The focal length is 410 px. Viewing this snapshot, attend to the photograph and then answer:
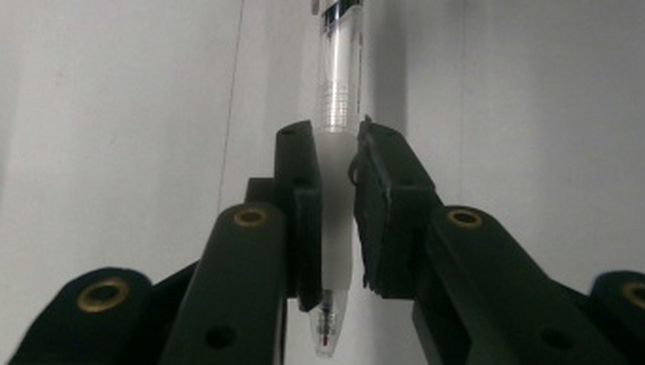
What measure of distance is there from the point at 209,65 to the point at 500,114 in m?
0.120

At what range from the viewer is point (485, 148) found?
0.152 metres

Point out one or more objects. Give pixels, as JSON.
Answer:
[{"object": "clear pen", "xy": [335, 84]}]

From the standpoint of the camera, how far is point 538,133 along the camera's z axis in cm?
15.0

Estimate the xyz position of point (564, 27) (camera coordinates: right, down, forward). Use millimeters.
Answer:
(90, -58, 157)

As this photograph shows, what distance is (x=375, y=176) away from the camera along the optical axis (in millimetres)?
89

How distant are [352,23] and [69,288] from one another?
8.1cm

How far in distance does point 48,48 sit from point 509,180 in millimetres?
214

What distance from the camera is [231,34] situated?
17.9 centimetres

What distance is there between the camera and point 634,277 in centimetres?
6.9

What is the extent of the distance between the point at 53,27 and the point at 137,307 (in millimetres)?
195

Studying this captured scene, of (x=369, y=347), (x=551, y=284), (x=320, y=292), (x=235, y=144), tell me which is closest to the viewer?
(x=551, y=284)

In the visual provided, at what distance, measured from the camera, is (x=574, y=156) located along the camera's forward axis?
0.147 meters

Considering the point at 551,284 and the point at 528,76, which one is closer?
the point at 551,284

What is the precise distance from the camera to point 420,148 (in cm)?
15.6

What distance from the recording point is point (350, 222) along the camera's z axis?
102 millimetres

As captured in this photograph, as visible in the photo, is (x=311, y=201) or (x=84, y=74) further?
(x=84, y=74)

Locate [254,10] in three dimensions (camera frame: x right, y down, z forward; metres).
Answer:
(-0.030, -0.075, 0.180)
